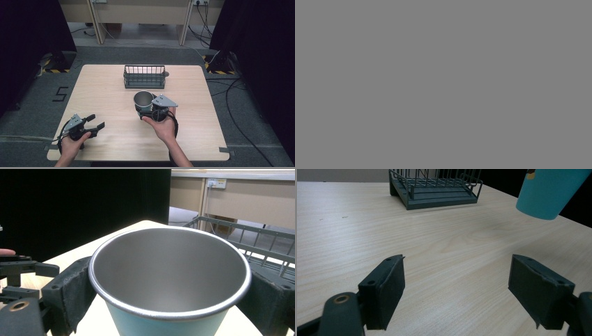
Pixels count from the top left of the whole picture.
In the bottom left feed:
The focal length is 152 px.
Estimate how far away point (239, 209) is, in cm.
136.4
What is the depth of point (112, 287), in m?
0.094
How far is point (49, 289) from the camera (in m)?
0.058
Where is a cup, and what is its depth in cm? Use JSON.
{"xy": [169, 273], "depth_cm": 12.7}
